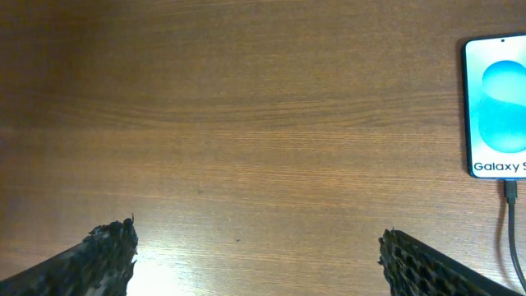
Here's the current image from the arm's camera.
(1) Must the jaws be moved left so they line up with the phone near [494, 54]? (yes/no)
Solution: no
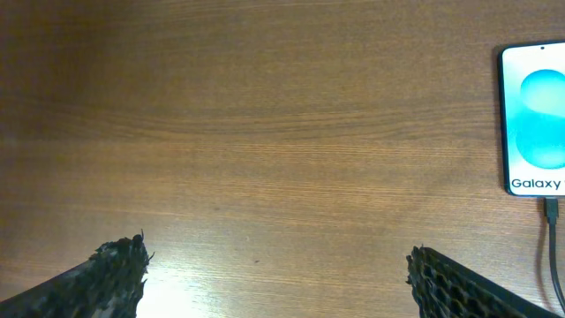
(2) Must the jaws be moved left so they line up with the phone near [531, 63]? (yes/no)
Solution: no
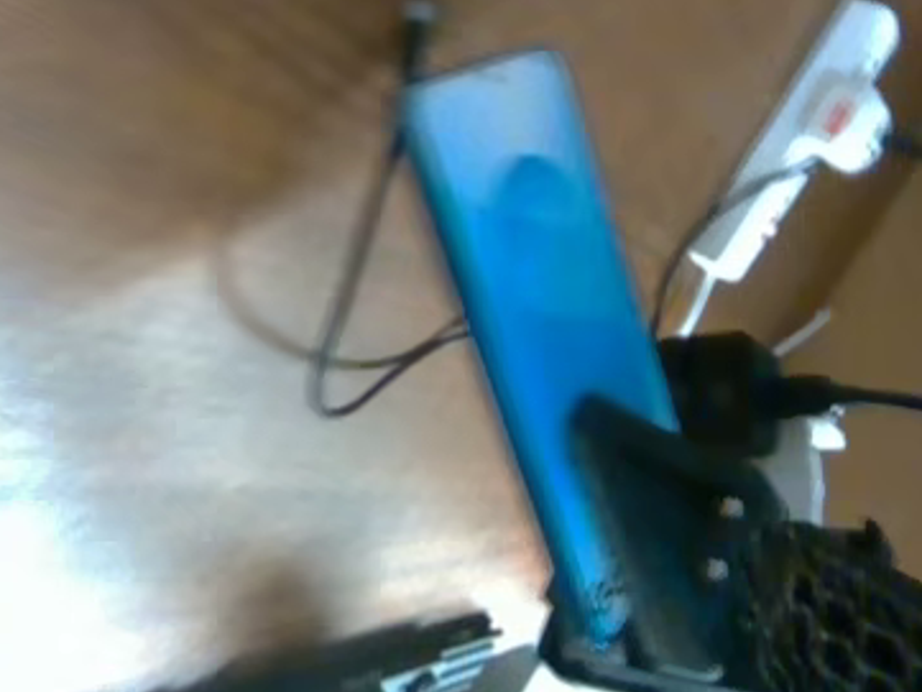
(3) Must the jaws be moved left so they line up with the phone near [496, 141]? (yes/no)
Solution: no
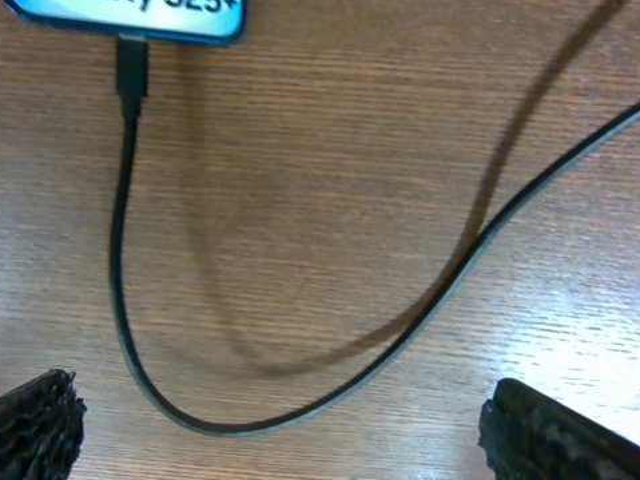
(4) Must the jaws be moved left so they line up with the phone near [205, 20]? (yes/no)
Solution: yes
